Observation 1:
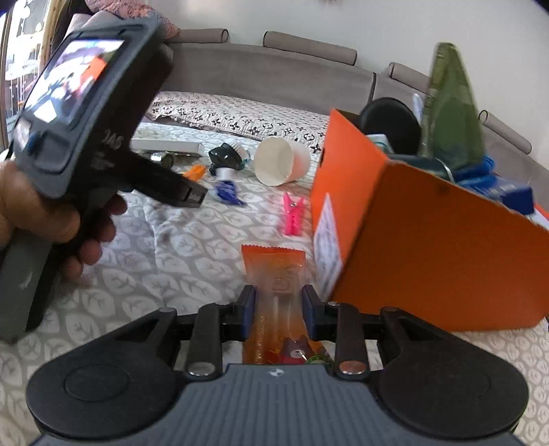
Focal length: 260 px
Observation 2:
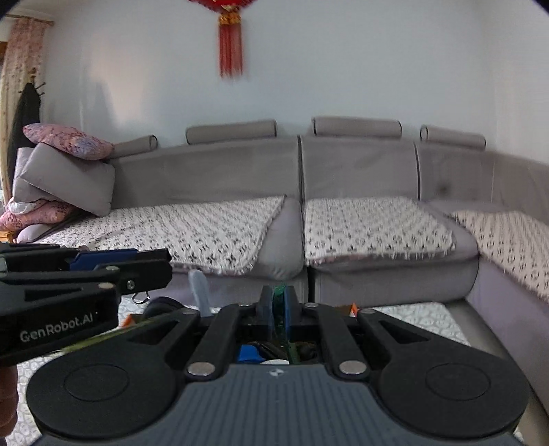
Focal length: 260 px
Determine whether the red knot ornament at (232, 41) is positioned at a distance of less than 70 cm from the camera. no
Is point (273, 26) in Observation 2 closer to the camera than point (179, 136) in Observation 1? no
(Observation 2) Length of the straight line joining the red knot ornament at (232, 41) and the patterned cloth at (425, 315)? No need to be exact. around 155 cm
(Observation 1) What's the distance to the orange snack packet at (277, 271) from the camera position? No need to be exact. around 14 cm
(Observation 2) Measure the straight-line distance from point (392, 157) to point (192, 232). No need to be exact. around 110 cm
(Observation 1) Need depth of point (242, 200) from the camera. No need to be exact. around 24 cm
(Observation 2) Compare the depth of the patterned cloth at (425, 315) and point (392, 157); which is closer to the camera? the patterned cloth at (425, 315)
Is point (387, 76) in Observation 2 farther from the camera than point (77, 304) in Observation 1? yes
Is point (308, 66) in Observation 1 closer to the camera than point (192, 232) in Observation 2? no
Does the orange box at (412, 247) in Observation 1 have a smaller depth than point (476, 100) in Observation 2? yes
